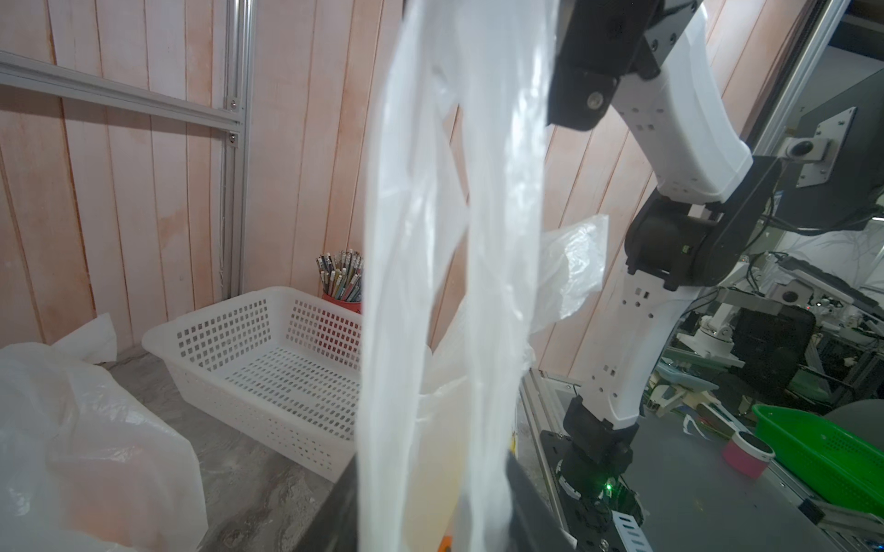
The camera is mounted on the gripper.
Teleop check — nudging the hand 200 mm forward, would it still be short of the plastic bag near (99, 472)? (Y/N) N
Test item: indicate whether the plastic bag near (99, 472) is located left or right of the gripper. Going by the photo, left.
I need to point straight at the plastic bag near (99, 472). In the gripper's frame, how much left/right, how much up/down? Shift 252 mm to the left and 137 mm down.
